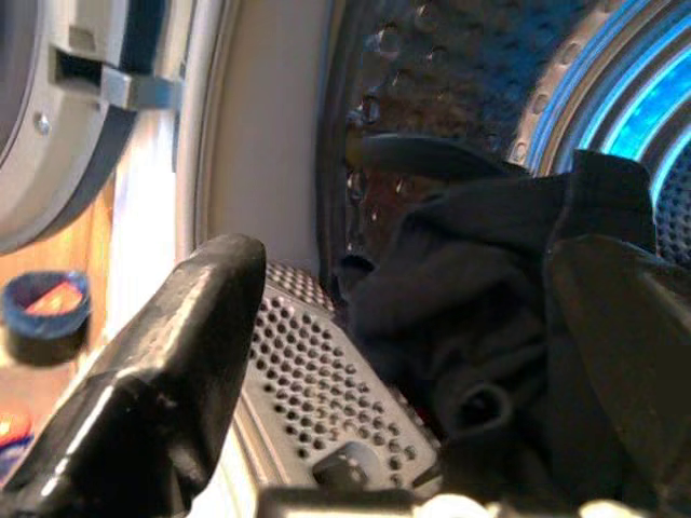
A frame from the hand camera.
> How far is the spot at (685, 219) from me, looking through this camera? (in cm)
approx. 54.3 cm
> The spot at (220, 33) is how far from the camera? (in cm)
approx. 21.4 cm
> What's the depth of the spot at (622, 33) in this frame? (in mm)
approx. 480 mm
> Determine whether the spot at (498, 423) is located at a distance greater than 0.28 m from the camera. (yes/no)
no
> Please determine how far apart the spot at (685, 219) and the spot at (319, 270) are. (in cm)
approx. 50.3 cm
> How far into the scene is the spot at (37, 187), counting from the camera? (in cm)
approx. 23.7 cm
